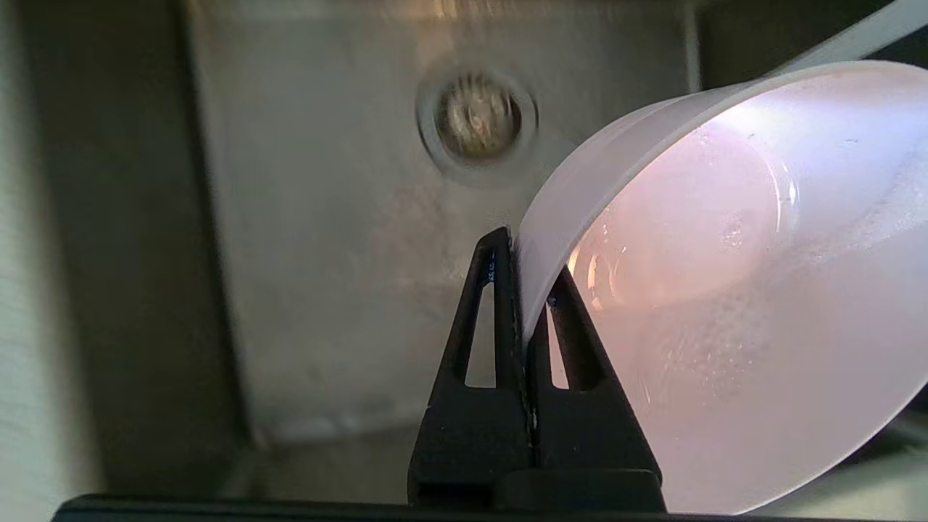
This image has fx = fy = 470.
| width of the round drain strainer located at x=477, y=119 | 11.3 cm |
